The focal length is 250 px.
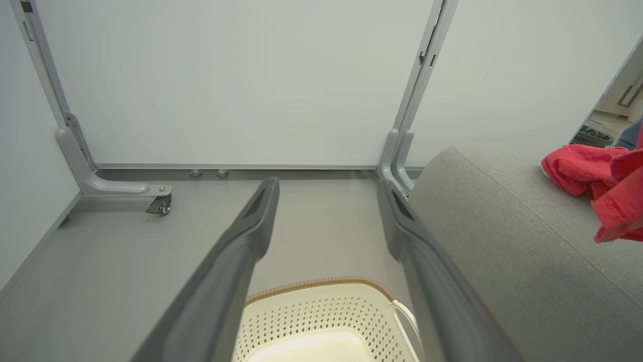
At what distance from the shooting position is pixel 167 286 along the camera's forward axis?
0.525 metres

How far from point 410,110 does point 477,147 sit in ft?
1.013

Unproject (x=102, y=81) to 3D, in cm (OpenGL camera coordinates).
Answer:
(-53.8, 22.7, -57.6)

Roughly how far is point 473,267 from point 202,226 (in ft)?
2.161

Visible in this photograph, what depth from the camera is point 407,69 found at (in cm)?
75.5

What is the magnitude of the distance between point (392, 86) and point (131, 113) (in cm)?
75.4

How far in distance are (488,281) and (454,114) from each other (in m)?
0.641

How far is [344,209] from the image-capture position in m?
0.824

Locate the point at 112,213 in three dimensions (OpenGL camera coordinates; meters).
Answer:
(-0.573, -0.109, -0.650)

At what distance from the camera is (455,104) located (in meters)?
0.874

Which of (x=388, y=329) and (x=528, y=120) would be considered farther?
(x=528, y=120)

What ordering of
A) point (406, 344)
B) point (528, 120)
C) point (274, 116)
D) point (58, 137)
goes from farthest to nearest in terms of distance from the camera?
point (528, 120)
point (274, 116)
point (58, 137)
point (406, 344)

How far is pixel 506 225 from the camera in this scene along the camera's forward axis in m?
0.430

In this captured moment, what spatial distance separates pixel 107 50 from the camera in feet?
1.783

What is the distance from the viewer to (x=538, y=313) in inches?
14.23

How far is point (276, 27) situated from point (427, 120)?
594mm

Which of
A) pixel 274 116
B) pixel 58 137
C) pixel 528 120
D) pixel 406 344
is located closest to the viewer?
pixel 406 344

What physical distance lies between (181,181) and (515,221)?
89.0 centimetres

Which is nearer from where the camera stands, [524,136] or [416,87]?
[416,87]

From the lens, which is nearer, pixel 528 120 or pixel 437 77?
pixel 437 77

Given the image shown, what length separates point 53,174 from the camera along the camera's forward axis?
1.630ft

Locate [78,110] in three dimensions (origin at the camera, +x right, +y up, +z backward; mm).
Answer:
(-624, 162, -598)

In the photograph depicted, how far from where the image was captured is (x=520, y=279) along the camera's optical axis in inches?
15.46
